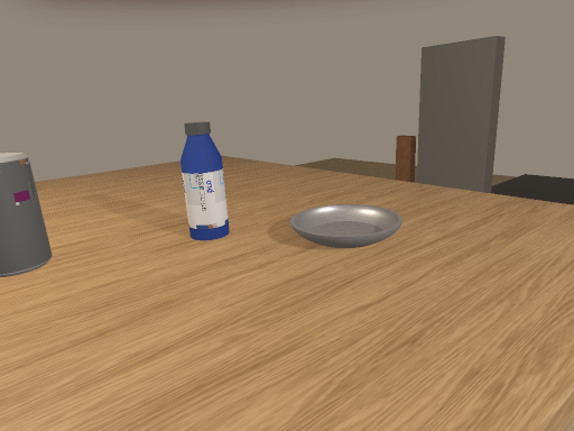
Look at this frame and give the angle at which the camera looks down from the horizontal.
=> 16 degrees
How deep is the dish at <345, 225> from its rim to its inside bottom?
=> 1.8cm
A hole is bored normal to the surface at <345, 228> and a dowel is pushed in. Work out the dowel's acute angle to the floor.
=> 90 degrees
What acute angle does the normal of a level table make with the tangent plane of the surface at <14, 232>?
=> 0 degrees
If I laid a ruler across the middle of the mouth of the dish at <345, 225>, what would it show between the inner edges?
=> 12.2cm
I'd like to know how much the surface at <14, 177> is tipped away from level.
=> 90 degrees
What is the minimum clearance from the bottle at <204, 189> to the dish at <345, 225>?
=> 8.3cm
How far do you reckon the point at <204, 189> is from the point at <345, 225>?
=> 18.1cm
